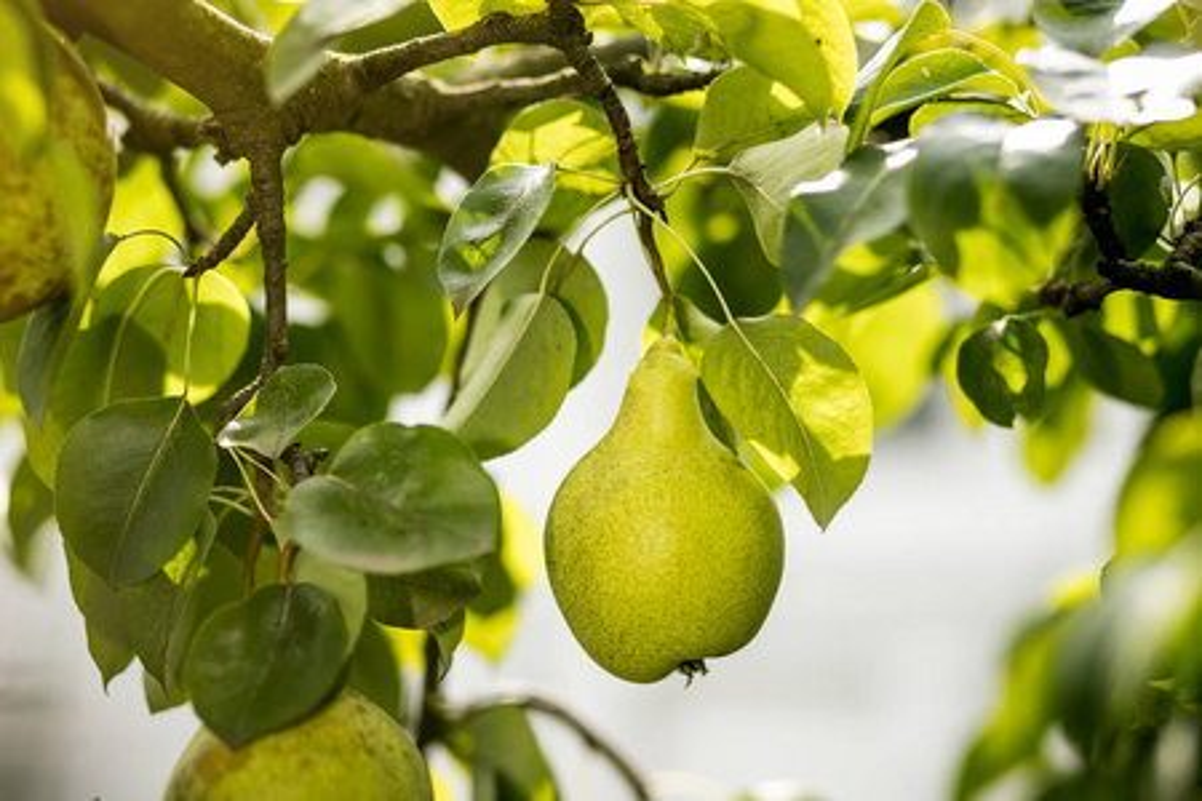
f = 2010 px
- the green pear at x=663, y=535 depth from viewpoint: 25.1 inches
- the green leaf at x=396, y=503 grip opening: 1.7 inches
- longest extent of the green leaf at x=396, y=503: 2.4 inches
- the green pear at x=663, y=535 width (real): 3.0 inches
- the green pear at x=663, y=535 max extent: 4.2 inches
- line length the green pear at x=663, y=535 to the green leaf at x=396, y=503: 4.0 inches
